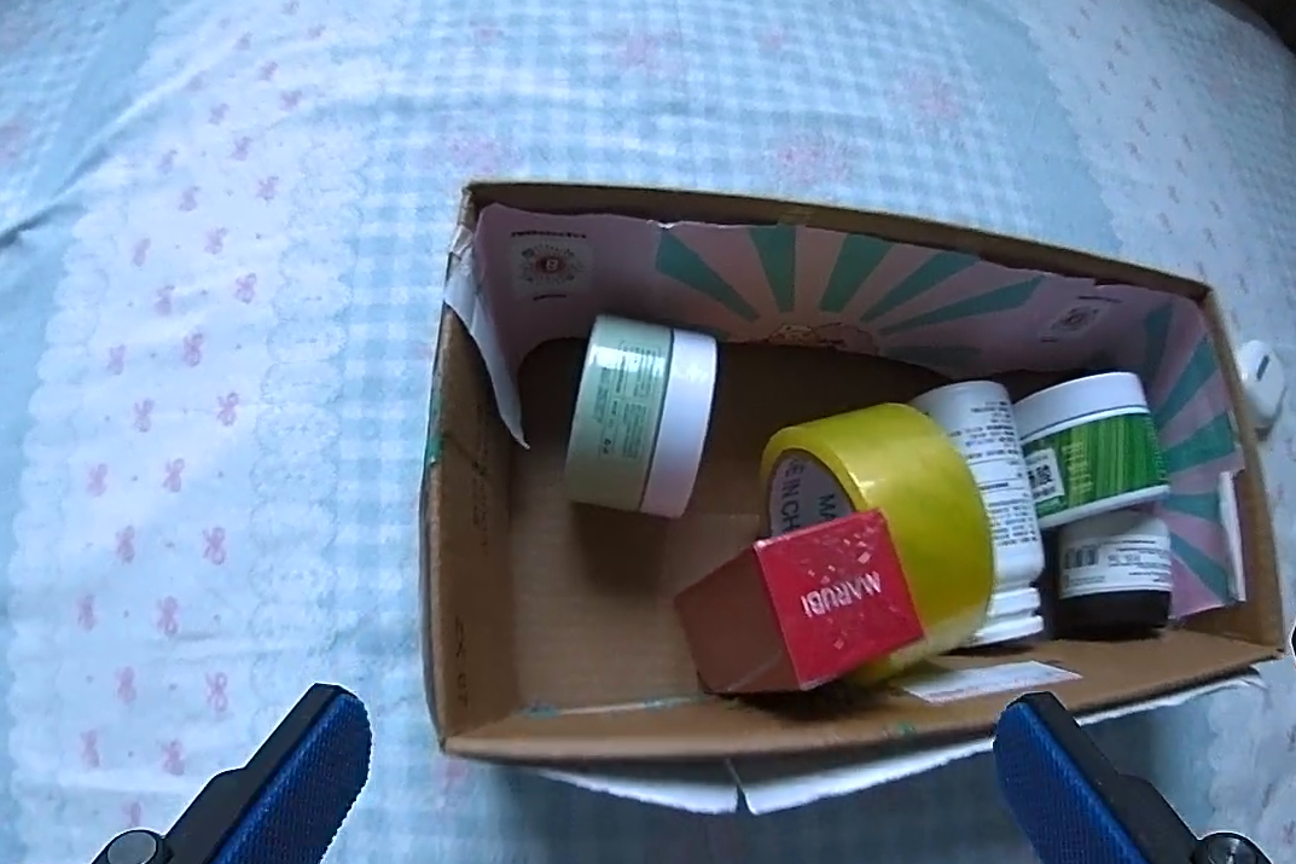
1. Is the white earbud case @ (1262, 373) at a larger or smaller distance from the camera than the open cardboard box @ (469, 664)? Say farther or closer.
farther
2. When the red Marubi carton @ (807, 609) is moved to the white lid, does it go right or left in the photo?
right
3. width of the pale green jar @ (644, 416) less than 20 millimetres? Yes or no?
no
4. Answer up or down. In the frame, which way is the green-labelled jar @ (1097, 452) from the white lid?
up
